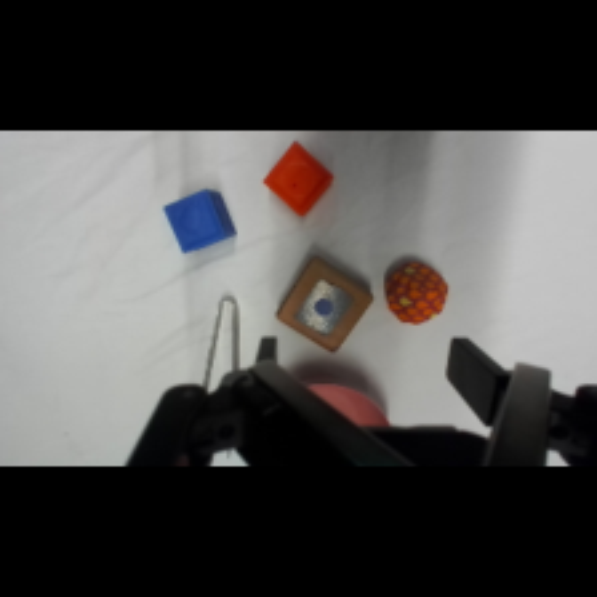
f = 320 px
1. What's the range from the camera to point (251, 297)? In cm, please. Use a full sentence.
The distance from the camera to point (251, 297) is 42.9 centimeters.
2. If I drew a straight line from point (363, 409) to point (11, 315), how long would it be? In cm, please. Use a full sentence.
The estimated distance from point (11, 315) to point (363, 409) is 50.9 centimeters.
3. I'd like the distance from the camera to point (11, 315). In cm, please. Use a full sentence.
The z-distance from the camera to point (11, 315) is 45.4 centimeters.
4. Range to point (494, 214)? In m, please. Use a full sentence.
The distance from the camera to point (494, 214) is 0.390 meters.
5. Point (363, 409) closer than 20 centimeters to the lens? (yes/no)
no
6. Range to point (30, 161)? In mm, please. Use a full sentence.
The depth of point (30, 161) is 404 millimeters.
